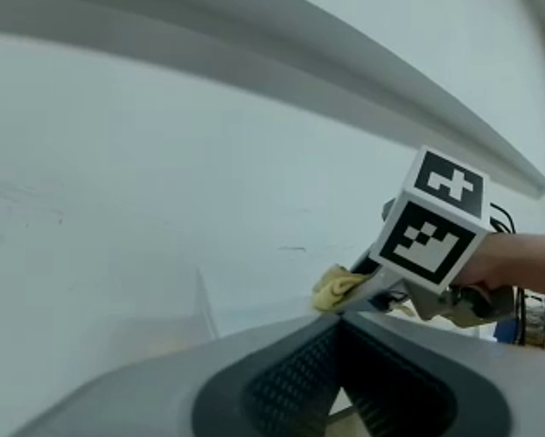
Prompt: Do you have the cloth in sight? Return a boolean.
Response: True

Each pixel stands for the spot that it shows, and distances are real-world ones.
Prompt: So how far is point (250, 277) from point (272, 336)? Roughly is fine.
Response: 526 millimeters

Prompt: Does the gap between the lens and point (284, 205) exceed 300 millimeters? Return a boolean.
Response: True

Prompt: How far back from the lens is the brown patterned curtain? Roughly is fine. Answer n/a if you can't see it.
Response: n/a

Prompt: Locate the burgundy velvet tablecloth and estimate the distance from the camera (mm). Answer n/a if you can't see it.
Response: n/a

